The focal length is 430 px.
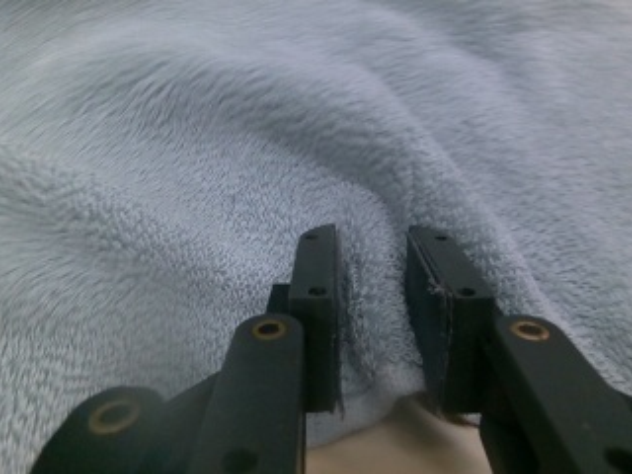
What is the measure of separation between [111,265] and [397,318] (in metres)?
0.072

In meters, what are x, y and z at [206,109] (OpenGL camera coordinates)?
(-0.035, 0.041, -0.139)

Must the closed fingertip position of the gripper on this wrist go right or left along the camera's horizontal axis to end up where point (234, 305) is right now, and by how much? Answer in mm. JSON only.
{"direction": "left", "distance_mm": 33}

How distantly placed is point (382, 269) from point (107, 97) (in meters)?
0.108

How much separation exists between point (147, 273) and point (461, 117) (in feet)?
0.350

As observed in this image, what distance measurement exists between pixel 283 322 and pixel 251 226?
0.160ft

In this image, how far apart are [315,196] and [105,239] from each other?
56 millimetres

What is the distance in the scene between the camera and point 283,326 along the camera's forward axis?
71 millimetres

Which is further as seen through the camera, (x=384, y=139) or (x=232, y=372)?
(x=384, y=139)

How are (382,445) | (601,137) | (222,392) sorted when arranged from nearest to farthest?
(222,392)
(382,445)
(601,137)

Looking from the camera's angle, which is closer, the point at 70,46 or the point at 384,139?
the point at 384,139

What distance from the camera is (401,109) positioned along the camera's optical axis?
13.5cm

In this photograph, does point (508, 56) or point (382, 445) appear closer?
point (382, 445)

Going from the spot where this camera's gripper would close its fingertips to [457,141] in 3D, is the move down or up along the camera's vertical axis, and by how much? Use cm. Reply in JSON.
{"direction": "up", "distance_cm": 3.7}

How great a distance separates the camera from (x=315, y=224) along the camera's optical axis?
11.6 cm

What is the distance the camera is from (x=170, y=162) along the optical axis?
0.132 meters

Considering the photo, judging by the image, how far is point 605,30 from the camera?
0.528 ft

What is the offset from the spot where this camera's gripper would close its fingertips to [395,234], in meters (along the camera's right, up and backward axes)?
(0.007, 0.007, -0.001)

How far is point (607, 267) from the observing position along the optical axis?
0.355ft

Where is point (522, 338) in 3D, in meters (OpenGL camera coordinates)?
(0.033, -0.016, -0.066)

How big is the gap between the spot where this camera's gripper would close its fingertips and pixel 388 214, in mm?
15

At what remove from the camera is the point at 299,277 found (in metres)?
0.083

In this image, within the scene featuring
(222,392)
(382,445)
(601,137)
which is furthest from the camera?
(601,137)

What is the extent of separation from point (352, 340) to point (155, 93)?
0.103 m

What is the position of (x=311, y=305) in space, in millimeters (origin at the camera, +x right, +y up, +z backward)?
(-1, -12, -76)

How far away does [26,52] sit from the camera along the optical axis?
0.170 m

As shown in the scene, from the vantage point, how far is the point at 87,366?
9.9 cm
